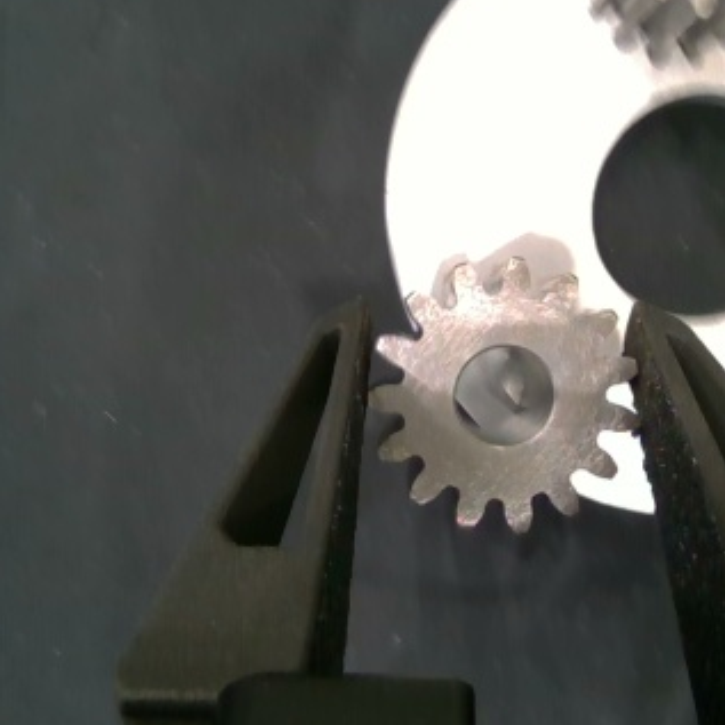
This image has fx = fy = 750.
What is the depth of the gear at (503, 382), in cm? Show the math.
Physical size ≈ 3.7 cm
Edges: (503, 266), (503, 511)
Size in the image = 511 - 266 = 245 px
Distance = focal length × physical size / size in the image = 750 × 3.7 / 245 = 11.3 cm
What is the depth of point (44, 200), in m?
0.168
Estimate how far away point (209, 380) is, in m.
0.173
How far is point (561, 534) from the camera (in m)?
0.181
